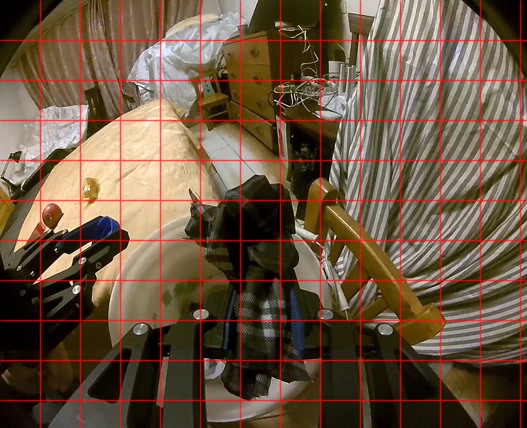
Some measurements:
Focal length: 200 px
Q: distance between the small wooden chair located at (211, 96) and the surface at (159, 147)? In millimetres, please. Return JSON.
{"estimate_mm": 1539}
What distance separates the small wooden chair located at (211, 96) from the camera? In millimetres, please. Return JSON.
{"estimate_mm": 1603}
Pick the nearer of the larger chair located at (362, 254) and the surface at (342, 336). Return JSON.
{"estimate": "surface at (342, 336)"}
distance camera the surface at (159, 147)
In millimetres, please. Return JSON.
{"estimate_mm": 465}
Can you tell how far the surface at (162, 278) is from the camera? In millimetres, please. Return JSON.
{"estimate_mm": 263}
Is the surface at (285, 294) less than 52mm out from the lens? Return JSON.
{"estimate": false}
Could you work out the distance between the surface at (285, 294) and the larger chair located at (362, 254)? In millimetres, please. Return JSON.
{"estimate_mm": 175}
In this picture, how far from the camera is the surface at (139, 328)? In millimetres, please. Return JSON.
{"estimate_mm": 61}
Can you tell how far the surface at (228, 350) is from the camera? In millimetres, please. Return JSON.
{"estimate_mm": 63}
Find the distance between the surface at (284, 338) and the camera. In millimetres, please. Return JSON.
{"estimate_mm": 77}
